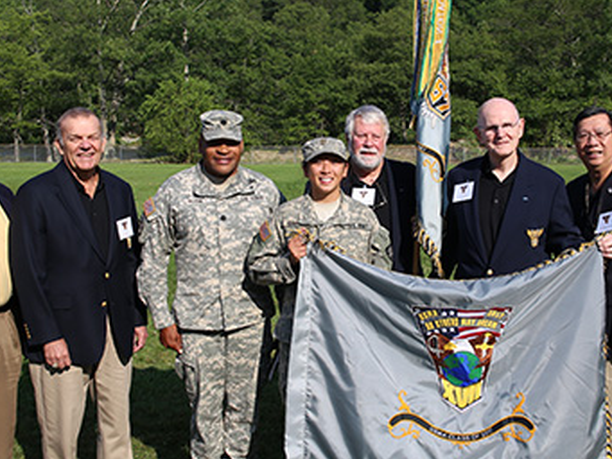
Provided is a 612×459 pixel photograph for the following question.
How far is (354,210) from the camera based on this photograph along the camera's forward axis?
495cm

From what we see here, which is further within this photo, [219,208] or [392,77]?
[392,77]

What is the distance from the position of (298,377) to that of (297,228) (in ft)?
2.92

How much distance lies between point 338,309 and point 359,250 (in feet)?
1.33

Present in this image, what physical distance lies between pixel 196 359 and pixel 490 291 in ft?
6.23

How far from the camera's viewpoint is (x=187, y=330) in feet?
16.8

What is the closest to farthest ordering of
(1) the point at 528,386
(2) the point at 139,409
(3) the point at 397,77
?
(1) the point at 528,386 → (2) the point at 139,409 → (3) the point at 397,77

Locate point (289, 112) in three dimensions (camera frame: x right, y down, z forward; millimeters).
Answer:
(-1383, -10388, 70666)

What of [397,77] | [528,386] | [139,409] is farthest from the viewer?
[397,77]

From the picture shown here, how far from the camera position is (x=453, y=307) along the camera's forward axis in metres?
4.56

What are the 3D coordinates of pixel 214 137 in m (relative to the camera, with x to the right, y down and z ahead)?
(-0.55, -0.57, 4.94)

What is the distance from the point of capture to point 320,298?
188 inches

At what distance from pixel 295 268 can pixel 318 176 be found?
58 centimetres

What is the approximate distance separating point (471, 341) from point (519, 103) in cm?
6617

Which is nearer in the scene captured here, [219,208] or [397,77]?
[219,208]

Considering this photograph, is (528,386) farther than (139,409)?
No

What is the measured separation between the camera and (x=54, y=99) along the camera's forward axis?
233 feet

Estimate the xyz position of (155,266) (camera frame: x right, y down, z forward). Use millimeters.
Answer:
(-935, 227, 5135)

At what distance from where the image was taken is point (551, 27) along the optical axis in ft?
225

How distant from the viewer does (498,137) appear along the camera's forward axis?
4795 mm

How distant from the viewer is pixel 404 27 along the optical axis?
68.4 metres

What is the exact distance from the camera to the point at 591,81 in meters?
66.9

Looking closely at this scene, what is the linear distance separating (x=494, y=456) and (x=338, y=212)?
1711 millimetres
